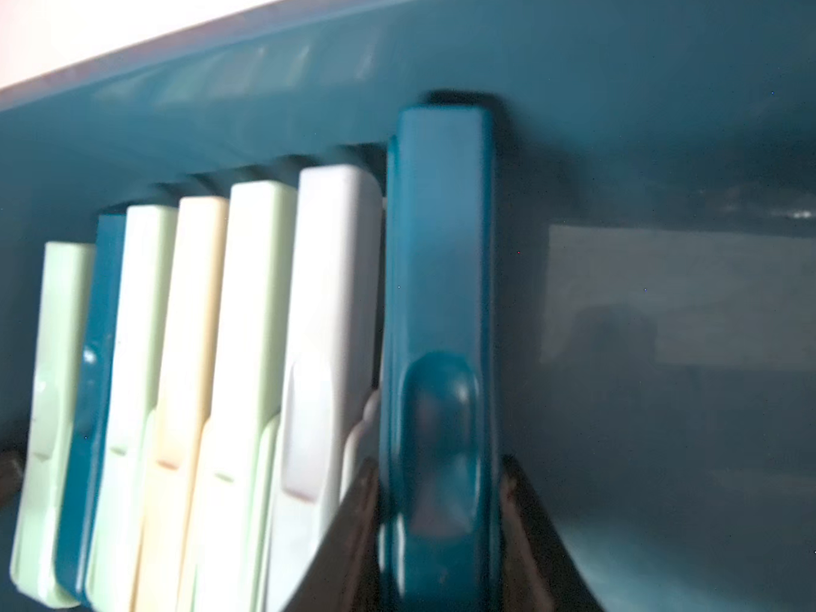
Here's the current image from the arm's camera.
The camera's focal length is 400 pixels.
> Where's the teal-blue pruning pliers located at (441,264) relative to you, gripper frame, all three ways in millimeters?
left 0mm, up 50mm, forward 7mm
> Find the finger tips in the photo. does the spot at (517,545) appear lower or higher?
lower
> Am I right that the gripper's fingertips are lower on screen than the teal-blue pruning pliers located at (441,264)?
yes
